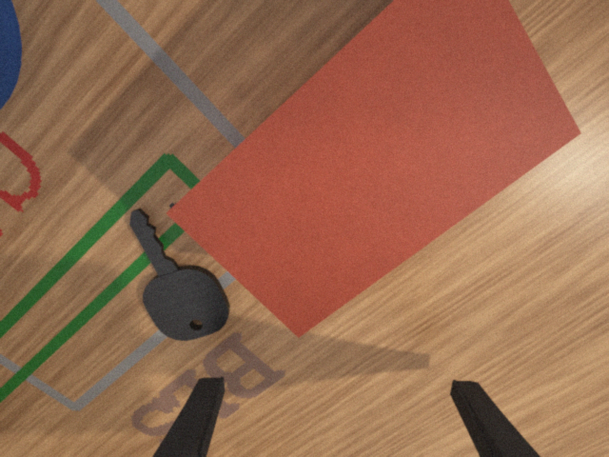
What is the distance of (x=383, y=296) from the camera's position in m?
0.106

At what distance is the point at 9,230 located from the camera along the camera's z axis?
0.316 feet

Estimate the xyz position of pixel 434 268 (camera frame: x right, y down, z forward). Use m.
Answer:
(0.039, 0.012, 0.103)

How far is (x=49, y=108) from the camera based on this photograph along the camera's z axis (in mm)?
85

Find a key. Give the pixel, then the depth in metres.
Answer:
(179, 289), 0.101 metres

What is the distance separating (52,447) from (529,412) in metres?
0.175

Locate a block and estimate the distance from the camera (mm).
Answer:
(379, 155), 57 mm

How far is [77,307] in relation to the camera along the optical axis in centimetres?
10.5

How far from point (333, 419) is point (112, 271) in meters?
0.090

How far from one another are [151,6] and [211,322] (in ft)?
0.275

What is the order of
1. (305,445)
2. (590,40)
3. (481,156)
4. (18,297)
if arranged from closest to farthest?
(481,156)
(590,40)
(18,297)
(305,445)

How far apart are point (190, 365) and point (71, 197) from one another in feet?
0.207

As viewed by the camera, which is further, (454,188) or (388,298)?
(388,298)

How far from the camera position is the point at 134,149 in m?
0.089

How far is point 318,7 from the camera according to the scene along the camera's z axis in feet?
0.257

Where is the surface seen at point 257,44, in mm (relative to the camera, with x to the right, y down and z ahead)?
(-11, -43, 81)

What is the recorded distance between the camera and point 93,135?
8.8 cm

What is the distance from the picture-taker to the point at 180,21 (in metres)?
0.079
